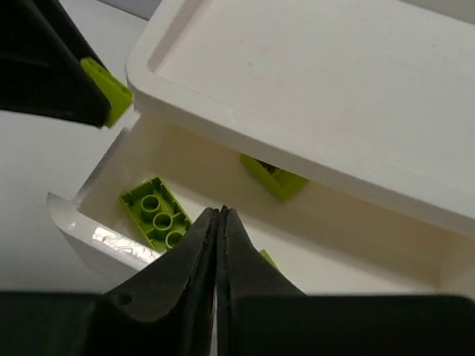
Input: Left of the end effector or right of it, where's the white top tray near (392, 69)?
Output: right
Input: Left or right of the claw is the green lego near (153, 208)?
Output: left
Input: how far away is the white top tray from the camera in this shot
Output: 12.1 inches
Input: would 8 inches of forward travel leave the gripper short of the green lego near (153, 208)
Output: no
